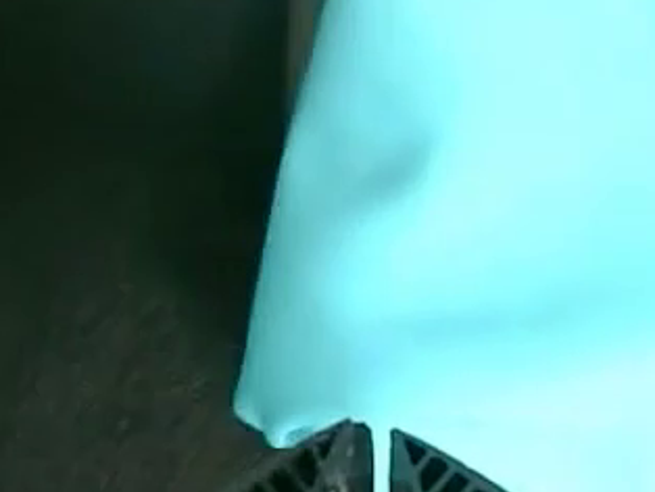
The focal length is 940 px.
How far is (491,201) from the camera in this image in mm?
171

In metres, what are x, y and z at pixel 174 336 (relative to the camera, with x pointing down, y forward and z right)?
(0.019, 0.196, -0.031)

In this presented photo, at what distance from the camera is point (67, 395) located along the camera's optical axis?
0.642 feet

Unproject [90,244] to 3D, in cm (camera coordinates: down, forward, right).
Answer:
(0.0, 19.7, -4.7)

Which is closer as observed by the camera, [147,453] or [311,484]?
[311,484]

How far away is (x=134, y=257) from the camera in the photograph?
0.197m

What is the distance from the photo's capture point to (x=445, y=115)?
17.2 centimetres

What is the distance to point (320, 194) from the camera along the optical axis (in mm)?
170

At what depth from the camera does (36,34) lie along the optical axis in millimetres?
199

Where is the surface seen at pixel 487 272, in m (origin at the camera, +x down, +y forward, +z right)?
(0.005, 0.169, 0.029)

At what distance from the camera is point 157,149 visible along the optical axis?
7.78 inches

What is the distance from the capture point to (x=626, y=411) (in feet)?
0.556

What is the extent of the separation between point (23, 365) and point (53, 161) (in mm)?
41

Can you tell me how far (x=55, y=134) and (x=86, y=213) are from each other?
17mm

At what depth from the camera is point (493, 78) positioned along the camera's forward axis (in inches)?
6.89

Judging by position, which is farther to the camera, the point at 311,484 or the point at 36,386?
the point at 36,386

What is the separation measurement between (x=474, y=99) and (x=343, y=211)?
3.2cm

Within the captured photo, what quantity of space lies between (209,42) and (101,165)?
0.033 m

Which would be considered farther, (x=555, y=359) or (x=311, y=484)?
(x=555, y=359)

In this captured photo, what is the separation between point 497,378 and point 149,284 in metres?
0.075

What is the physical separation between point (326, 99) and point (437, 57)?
0.022 meters
